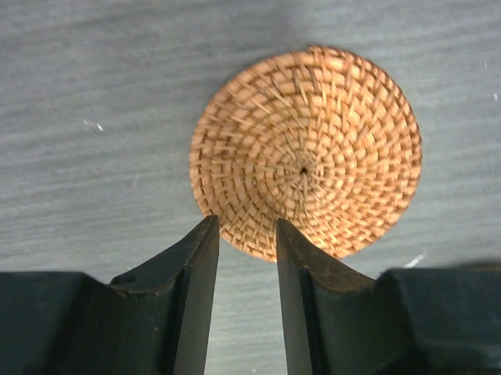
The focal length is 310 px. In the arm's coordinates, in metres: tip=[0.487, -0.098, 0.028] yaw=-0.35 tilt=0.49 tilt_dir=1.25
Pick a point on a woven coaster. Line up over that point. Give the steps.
Woven coaster: pixel (307, 141)
Where the gripper would land: (246, 218)
Error right in the image ≈ 0.027 m
Error up in the image ≈ 0.040 m
Image right, in the arm's axes = (cos(yaw), sin(yaw)) = (cos(-0.35), sin(-0.35)) = (0.939, -0.343)
Image up, in the arm's axes = (-sin(yaw), cos(yaw)) = (0.343, 0.939)
Move = error right × image right + error up × image up = 0.027 × (0.939, -0.343) + 0.040 × (0.343, 0.939) = (0.039, 0.028) m
New position = tip + move = (0.487, -0.098) + (0.039, 0.028) = (0.526, -0.070) m
Distance to move = √(0.039² + 0.028²) = 0.048 m
Lined up to begin with (within 0.02 m)? 0.048 ≥ 0.02, so no
